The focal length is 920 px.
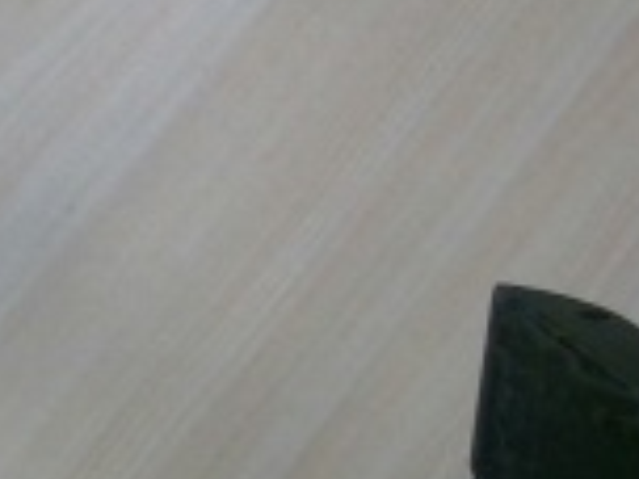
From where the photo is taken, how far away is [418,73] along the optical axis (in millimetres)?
265

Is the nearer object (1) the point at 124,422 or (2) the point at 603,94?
(1) the point at 124,422

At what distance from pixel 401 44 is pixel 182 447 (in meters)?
0.126

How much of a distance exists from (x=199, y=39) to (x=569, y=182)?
10.7 centimetres

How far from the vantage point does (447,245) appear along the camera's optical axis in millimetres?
256

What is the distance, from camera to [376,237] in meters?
0.253

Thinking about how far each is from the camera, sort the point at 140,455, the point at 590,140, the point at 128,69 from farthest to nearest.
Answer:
the point at 590,140
the point at 128,69
the point at 140,455

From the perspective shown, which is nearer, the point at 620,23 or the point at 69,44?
the point at 69,44

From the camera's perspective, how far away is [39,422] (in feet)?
0.741

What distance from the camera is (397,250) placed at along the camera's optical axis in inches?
9.97

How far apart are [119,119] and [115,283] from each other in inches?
1.79

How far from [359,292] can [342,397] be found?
2.8 centimetres

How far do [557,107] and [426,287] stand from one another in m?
0.062

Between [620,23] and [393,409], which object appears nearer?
[393,409]

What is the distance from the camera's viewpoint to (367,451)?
240 millimetres

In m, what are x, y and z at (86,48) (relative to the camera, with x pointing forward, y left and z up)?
(0.249, 0.065, 0.053)

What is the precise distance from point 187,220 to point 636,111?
126mm

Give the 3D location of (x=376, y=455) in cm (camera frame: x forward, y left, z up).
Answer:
(24.1, -1.3, -5.5)

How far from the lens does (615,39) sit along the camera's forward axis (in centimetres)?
27.8

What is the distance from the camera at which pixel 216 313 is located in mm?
241

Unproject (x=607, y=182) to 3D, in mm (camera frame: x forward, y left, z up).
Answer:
(268, -74, 15)

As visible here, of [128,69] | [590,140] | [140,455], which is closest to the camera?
[140,455]

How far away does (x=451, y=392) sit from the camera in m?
0.248
